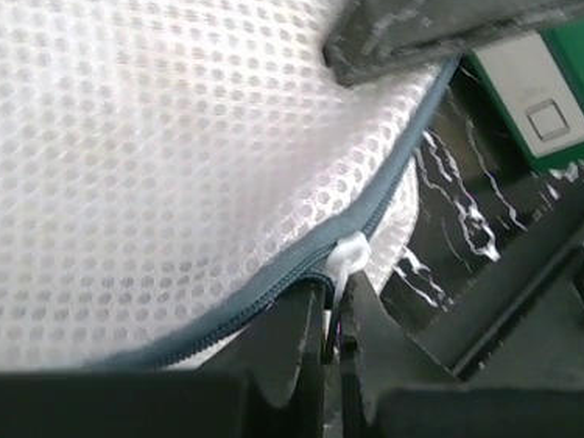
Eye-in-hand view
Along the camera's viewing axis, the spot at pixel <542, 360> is 405 millimeters out.
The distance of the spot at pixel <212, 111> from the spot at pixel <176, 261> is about 35 millimeters.
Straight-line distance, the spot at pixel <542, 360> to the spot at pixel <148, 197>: 352 millimeters.
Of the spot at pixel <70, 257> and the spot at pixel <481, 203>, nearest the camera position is the spot at pixel <70, 257>.
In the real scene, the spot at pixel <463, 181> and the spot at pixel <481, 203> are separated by 21 millimeters, point to point.
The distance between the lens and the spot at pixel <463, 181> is 408 millimeters.
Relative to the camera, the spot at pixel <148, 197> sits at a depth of 136 millimeters.
